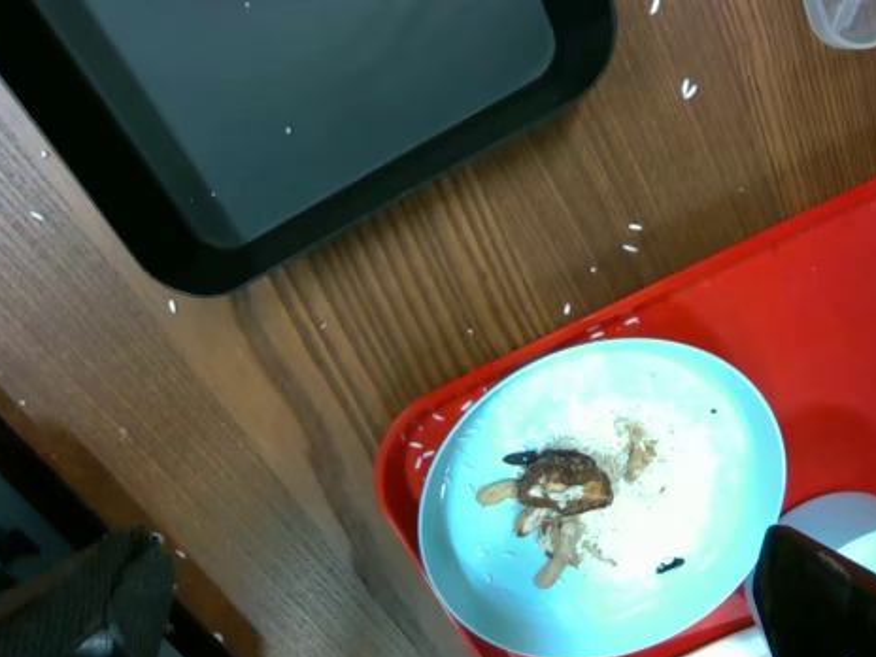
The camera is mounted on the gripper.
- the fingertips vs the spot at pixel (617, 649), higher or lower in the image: higher
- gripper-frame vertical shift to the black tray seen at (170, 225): up 7 mm
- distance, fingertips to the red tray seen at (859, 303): 291 mm
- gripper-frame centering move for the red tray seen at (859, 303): right 196 mm, down 44 mm
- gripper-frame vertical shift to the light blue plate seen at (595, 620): down 213 mm
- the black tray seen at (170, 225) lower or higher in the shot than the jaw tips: higher
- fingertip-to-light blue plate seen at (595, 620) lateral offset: right 72 mm
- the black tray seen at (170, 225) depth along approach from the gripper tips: 167 mm
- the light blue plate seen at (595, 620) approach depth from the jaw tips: 163 mm
